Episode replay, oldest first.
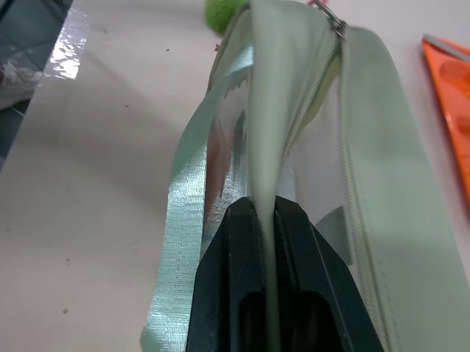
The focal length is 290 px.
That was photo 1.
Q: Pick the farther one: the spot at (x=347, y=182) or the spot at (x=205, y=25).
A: The spot at (x=205, y=25) is the farther one.
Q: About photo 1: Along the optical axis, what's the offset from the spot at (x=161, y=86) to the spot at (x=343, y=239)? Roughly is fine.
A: About -211 mm.
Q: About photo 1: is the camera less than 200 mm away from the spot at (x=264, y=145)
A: yes
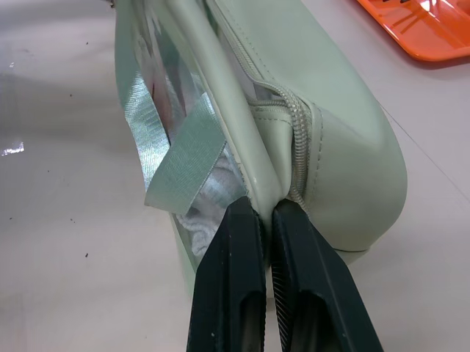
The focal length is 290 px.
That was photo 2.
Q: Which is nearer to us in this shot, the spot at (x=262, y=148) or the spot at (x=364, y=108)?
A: The spot at (x=262, y=148) is nearer the lens.
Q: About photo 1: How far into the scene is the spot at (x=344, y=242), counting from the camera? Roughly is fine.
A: About 93 mm.
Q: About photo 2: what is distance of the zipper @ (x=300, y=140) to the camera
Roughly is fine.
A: That's 91 mm.
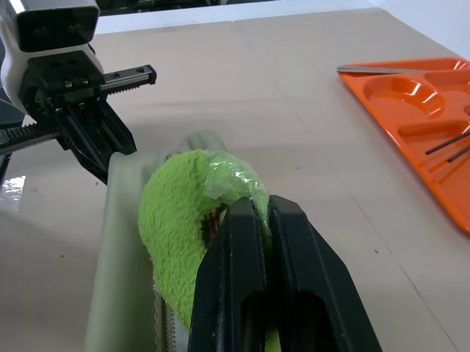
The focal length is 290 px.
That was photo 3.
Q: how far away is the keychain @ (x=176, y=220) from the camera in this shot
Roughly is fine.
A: The keychain @ (x=176, y=220) sits about 99 mm away.
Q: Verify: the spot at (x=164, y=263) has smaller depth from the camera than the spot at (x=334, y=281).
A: no
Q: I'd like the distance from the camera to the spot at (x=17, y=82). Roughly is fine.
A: Approximately 187 mm.
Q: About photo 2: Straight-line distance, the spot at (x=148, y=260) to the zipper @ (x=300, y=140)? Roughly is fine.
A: About 166 mm apart.
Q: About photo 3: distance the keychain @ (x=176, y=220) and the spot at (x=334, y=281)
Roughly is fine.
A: Approximately 56 mm.
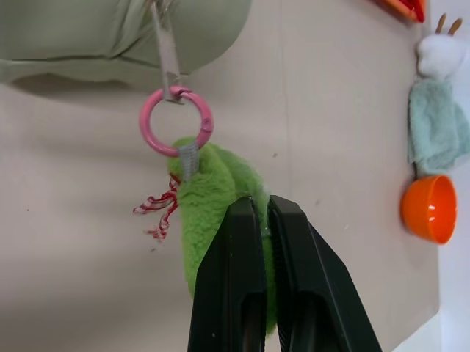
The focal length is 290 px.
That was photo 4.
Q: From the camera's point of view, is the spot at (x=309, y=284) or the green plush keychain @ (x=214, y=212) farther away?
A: I'd go with the green plush keychain @ (x=214, y=212).
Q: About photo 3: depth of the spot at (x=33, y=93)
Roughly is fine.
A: It's 191 mm away.
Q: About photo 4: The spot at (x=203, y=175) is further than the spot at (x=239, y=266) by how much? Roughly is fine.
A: Approximately 32 mm.
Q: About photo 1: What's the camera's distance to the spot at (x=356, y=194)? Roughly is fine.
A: Estimated at 97 mm.
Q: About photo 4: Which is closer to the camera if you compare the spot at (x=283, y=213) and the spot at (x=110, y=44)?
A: That's the spot at (x=283, y=213).
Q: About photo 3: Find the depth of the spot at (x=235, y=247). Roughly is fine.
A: It's roughly 67 mm from the lens.
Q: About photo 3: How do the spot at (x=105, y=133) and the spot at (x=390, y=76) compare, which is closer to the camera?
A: The spot at (x=105, y=133) is nearer the lens.
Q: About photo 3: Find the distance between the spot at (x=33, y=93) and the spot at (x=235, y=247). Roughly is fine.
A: The distance is about 195 mm.
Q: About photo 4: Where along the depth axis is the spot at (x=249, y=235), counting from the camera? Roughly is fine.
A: About 72 mm.
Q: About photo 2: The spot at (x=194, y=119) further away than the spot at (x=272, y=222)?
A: yes
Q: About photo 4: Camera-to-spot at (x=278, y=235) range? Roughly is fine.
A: 73 mm from the camera.
